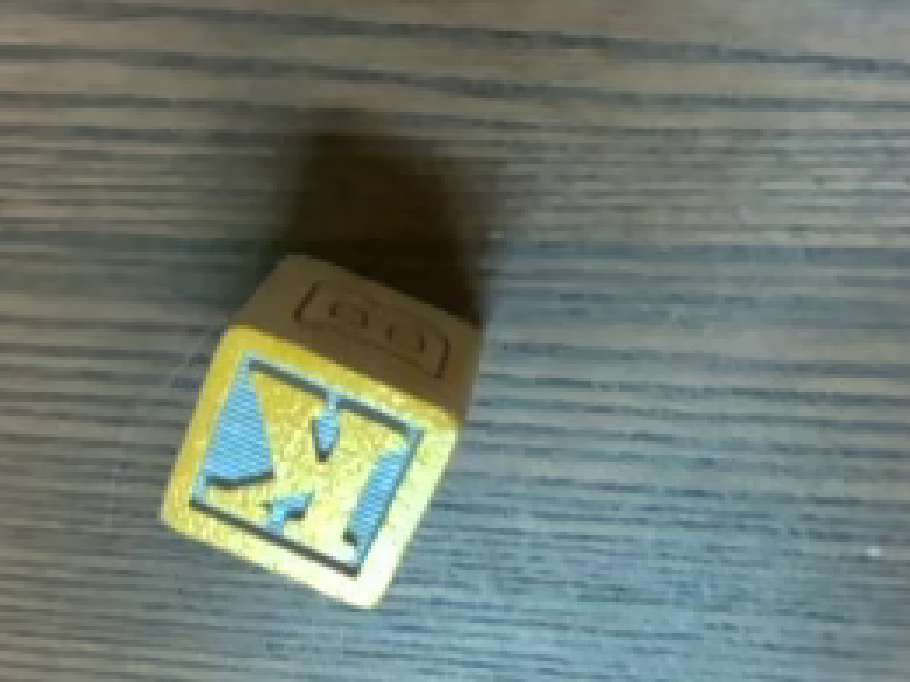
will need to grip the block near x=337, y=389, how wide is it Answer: About 29mm across.
